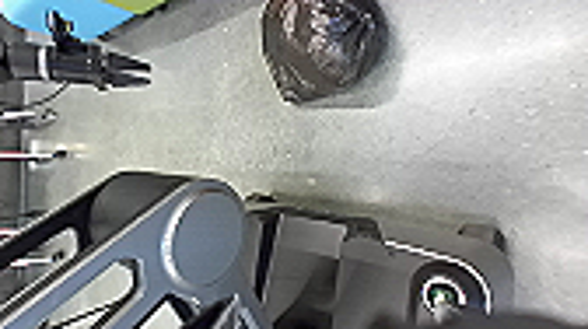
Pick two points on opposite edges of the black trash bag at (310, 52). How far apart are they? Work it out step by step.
Actual size ≈ 31.2 cm
Endpoints: (264, 52), (383, 52)
Apparent size = 383 - 264 = 119 px
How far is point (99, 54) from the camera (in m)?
0.567
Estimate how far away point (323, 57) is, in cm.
69.9
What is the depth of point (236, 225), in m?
0.354
